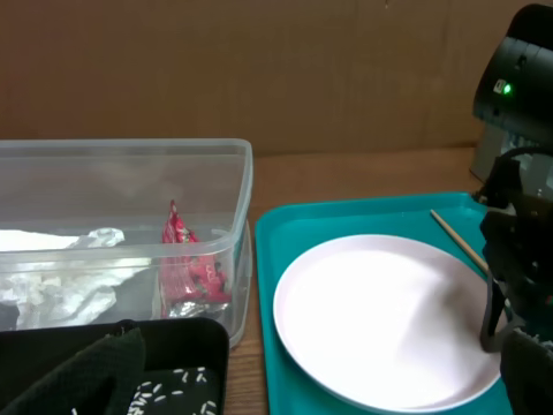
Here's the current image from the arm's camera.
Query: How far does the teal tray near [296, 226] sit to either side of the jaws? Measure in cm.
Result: left: 3 cm
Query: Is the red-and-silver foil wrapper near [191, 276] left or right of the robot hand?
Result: left
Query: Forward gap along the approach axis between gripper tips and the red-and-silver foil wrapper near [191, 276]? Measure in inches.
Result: about 5 in
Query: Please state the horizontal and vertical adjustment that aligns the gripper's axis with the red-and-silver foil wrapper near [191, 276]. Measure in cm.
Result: left: 8 cm, down: 7 cm
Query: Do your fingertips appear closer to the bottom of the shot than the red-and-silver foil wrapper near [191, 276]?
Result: yes
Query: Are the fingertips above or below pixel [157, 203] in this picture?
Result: below
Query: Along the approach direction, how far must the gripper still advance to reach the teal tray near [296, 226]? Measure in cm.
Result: about 30 cm
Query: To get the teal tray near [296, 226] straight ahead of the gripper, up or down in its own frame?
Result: down
